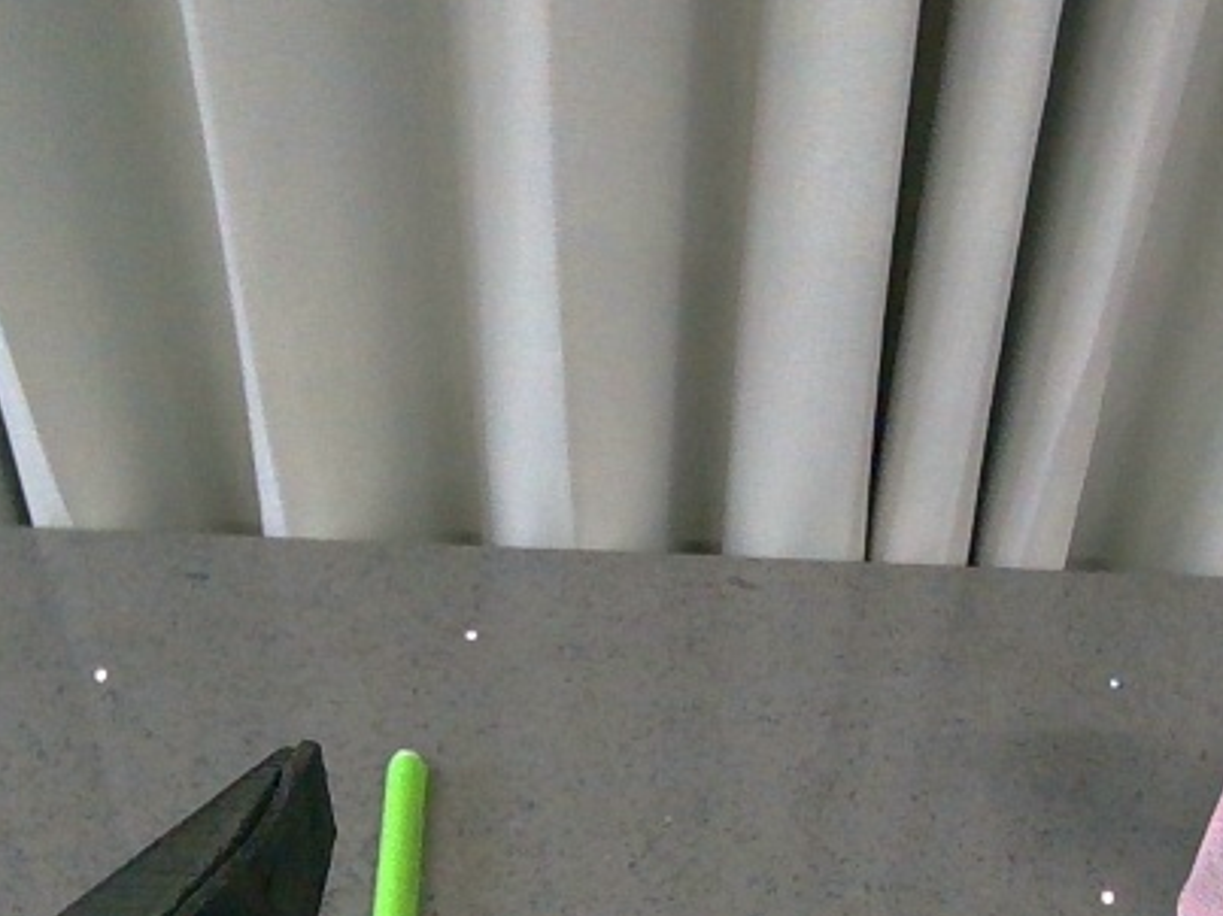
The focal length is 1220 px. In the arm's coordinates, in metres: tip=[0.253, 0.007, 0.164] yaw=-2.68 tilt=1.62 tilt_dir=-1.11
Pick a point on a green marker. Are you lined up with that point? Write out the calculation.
Green marker: pixel (389, 896)
Spot straight below the gripper: below the picture
Offset right in the picture ≈ -0.111 m
Offset up in the picture ≈ 0.248 m
Picture right, in the arm's axes = (cos(yaw), sin(yaw)) = (cos(-2.68), sin(-2.68)) = (-0.895, -0.445)
Picture up, in the arm's axes = (-sin(yaw), cos(yaw)) = (0.445, -0.895)
Move = offset right × picture right + offset up × picture up = -0.111 × (-0.895, -0.445) + 0.248 × (0.445, -0.895) = (0.210, -0.173) m
New position = tip + move = (0.253, 0.007) + (0.210, -0.173) = (0.463, -0.166) m
Length of the move = √(0.210² + (-0.173)²) = 0.272 m
Lined up (within 0.02 m)? 0.272 ≥ 0.02, so no
